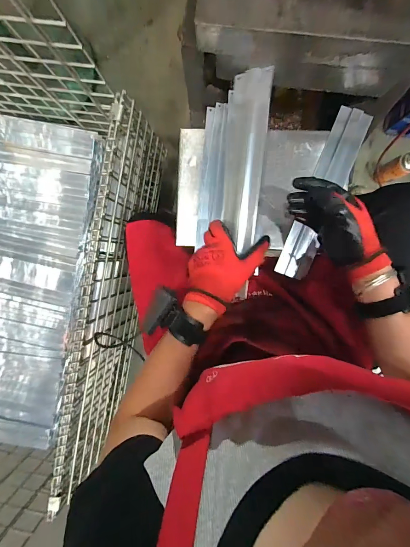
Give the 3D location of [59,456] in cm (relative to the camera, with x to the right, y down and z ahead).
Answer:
(-32.8, 41.2, 66.7)

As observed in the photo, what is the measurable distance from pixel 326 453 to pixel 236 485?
2.83 inches

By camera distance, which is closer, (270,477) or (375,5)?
(270,477)

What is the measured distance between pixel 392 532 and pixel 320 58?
56.3cm

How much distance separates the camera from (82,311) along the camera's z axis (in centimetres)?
65.8

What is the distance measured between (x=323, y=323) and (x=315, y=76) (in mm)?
446

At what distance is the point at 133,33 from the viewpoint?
1099 millimetres

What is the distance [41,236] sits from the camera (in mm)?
1071

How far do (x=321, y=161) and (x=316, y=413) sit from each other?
46.4cm

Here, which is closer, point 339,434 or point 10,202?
point 339,434

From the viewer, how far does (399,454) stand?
225 millimetres

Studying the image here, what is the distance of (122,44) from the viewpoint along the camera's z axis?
110.2cm

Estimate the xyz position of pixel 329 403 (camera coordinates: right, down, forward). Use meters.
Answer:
(0.114, 0.119, 0.271)

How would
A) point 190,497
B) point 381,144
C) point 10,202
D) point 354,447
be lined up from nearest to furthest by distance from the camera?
point 190,497, point 354,447, point 10,202, point 381,144

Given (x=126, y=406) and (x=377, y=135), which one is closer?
(x=126, y=406)

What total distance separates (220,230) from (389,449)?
318mm

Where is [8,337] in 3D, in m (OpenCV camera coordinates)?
(-0.655, 0.213, 0.992)

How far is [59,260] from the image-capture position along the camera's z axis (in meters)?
1.137

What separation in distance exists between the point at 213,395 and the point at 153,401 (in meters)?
0.146

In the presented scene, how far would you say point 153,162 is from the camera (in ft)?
2.931

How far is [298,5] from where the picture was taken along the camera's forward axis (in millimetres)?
412

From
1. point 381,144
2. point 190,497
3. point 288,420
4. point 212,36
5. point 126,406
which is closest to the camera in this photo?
point 190,497

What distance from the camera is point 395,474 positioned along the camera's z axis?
8.40 inches
